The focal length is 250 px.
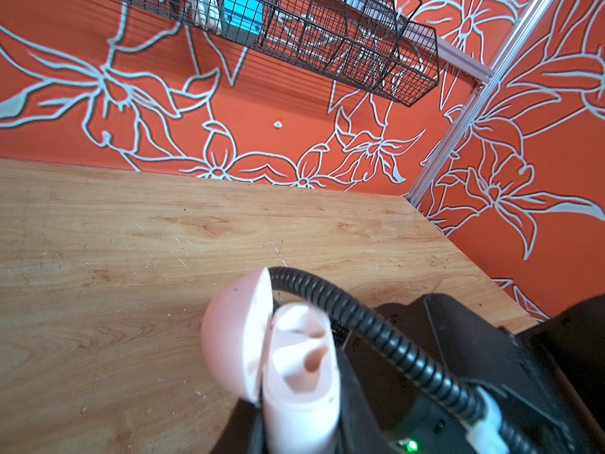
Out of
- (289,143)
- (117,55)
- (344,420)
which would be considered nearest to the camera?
(344,420)

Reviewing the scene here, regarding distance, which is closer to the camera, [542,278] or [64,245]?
[64,245]

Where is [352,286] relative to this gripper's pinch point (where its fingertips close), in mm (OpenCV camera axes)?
(93, 52, 368)

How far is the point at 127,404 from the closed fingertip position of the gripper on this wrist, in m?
0.24

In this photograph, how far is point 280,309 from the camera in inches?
3.34

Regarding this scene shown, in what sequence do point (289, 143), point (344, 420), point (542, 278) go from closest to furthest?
point (344, 420)
point (289, 143)
point (542, 278)

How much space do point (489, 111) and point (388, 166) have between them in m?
0.32

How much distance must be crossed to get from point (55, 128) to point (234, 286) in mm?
533

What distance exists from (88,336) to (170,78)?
0.39m

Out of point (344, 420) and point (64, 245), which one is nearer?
point (344, 420)

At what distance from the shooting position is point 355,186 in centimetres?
80.3

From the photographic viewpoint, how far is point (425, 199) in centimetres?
93.1

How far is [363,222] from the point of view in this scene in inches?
26.00

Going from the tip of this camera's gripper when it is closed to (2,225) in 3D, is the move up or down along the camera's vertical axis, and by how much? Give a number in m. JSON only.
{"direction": "up", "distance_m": 0.050}

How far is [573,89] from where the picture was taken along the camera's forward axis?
0.61 meters

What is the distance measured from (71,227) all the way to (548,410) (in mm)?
490

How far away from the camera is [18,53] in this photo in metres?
0.34

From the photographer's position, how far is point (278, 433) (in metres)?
0.06

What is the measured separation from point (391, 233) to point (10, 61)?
2.481 ft

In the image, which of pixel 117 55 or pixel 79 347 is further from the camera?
pixel 117 55

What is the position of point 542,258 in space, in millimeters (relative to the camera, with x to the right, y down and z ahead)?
(606, 74, 661)

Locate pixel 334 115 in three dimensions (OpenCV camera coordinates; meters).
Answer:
(0.077, -0.255, 0.616)

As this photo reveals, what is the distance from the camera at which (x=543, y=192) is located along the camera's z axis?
2.151ft

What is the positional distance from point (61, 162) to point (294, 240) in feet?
1.44

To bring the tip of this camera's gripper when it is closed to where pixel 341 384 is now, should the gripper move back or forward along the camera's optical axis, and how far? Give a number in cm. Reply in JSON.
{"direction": "back", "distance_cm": 2.0}

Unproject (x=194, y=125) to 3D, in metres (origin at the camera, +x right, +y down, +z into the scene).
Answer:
(-0.213, -0.188, 0.492)

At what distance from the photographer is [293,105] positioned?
0.56 meters
